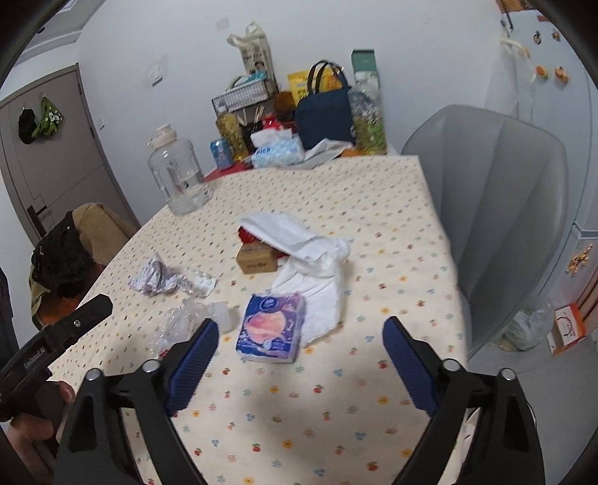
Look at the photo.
Q1. Depth order question: does the spot at column 355, row 264 come after the spot at column 143, row 245 going away from the camera? Yes or no?
A1. No.

Q2. Is the spot at column 297, row 100 farther from the camera than the spot at column 187, row 271? Yes or no?
A2. Yes.

Q3. What's the z-distance of the spot at column 221, row 152 from the camera?
A3. 70.3cm.

Q4. Tell which is farther away: the spot at column 236, row 196 or the spot at column 204, row 144.
A4. The spot at column 204, row 144.

